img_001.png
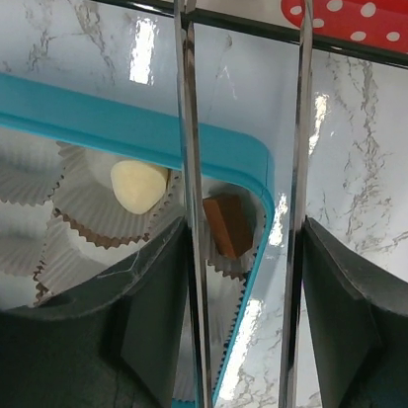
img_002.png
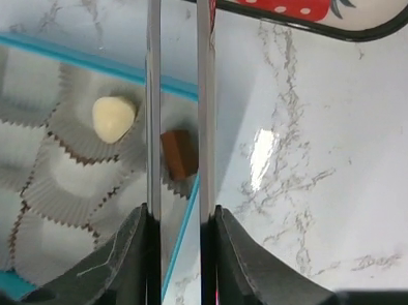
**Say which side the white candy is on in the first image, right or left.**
left

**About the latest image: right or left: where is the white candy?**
left

